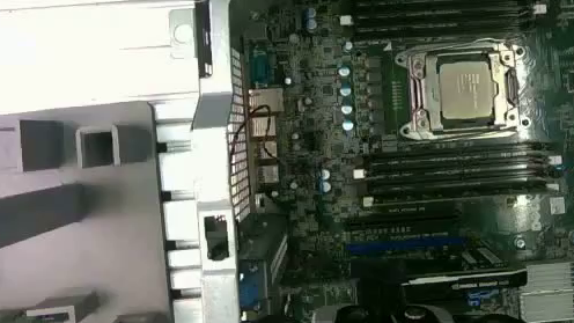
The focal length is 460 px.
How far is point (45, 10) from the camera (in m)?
0.373
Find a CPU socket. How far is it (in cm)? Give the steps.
Pixel: (462, 83)
Edges: (410, 92), (518, 87)
Apparent size = √((518 − 410)² + (92 − 87)²) = 108 px
Actual size ≈ 8.4 cm
Depth = focal length × actual size / apparent size = 460 × 8.4 / 108 = 35.8 cm
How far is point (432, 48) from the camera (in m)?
0.357
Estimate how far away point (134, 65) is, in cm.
37.3
